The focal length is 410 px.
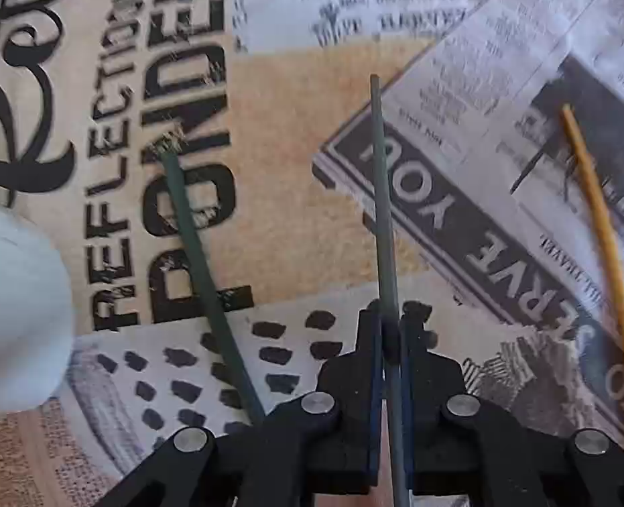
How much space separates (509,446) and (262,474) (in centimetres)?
4.2

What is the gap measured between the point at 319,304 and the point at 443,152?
7.8 cm

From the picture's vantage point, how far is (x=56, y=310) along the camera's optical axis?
0.14 metres

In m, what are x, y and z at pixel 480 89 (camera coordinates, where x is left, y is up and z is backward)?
(-0.074, 0.074, -0.163)

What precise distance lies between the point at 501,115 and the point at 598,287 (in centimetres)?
8.7

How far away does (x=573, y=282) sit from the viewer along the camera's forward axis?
14.1 cm

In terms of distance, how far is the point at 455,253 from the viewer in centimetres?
14.8

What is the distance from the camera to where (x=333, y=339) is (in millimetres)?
144

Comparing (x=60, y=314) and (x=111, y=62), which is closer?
(x=60, y=314)

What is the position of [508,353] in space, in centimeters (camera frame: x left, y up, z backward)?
(-7.2, -3.9, -14.0)

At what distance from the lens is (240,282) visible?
150mm

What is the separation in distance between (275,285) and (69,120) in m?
0.13

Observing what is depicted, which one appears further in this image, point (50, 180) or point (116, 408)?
point (50, 180)

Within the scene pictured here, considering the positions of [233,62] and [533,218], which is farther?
[233,62]

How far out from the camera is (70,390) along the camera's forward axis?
14.3 centimetres

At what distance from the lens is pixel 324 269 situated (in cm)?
14.9

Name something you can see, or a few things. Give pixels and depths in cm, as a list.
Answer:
- grey stick [387, 217]: 13.6 cm

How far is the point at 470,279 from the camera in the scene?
14.6 centimetres
